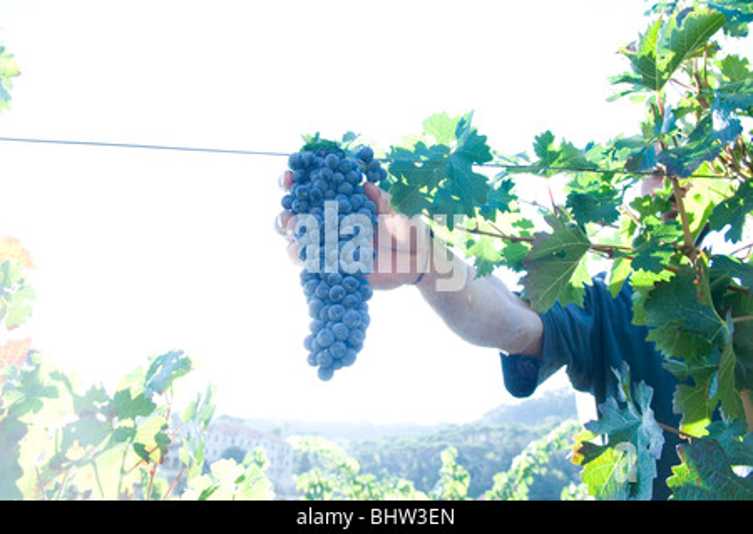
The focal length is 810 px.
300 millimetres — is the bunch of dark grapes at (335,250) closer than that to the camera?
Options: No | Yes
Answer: No
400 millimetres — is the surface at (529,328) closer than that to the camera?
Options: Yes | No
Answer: No
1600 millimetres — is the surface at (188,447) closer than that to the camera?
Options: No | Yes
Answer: Yes
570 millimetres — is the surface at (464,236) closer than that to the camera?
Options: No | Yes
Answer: No
